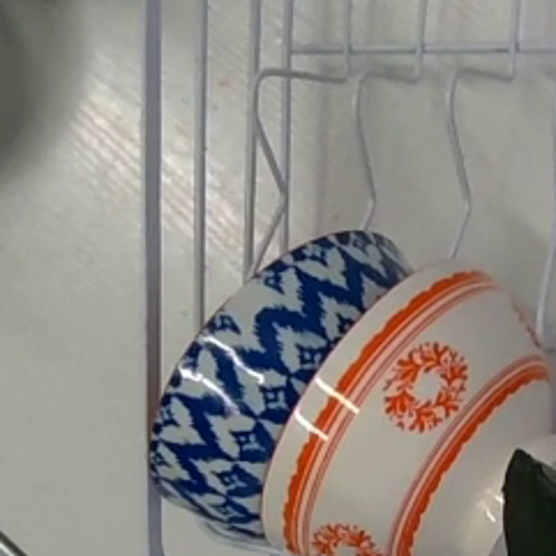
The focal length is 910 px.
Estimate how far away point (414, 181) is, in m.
0.362
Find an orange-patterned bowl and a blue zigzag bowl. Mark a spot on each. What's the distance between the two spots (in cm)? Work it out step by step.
Orange-patterned bowl: at (416, 425), depth ≈ 25.0 cm
Blue zigzag bowl: at (243, 381), depth ≈ 26.4 cm
Gap across the image ≈ 4.9 cm
Depth gap = 26.4 − 25.0 = 1.4 cm
Total distance = √(gap across the image² + depth gap²) = √(4.9² + 1.4²) = 5.1 cm
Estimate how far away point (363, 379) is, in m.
0.252
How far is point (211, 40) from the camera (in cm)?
37.6
